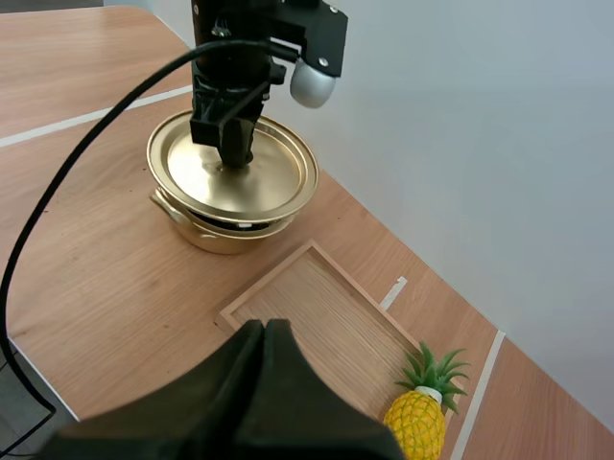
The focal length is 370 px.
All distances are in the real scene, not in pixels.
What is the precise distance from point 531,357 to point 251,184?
483mm

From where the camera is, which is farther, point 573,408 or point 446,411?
point 573,408

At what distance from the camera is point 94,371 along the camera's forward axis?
326mm

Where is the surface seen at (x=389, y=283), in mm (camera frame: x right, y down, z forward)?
(113, 70, 523)

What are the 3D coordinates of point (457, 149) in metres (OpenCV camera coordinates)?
(0.185, -0.105, 0.465)

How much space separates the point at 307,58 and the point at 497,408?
47.7 centimetres

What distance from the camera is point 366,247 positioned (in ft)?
1.786

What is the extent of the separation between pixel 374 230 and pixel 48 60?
1.703ft

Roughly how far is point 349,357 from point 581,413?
0.374 metres

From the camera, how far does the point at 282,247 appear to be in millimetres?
485

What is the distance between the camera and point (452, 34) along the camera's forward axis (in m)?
0.405

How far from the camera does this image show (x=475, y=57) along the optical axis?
1.321 feet

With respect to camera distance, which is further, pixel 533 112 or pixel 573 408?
pixel 573 408

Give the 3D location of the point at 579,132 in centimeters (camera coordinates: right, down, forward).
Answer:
(28.0, -10.5, 38.1)

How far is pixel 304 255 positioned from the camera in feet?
1.570

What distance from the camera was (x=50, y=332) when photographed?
0.329 m

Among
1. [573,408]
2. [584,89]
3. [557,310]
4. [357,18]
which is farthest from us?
[573,408]

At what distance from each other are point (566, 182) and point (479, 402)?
0.287m

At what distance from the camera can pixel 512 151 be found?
1.401 feet

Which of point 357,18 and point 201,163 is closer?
point 201,163

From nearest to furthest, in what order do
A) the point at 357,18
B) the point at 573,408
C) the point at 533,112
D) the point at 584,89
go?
1. the point at 584,89
2. the point at 533,112
3. the point at 357,18
4. the point at 573,408

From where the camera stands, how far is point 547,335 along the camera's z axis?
514 millimetres

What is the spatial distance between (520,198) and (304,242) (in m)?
0.274
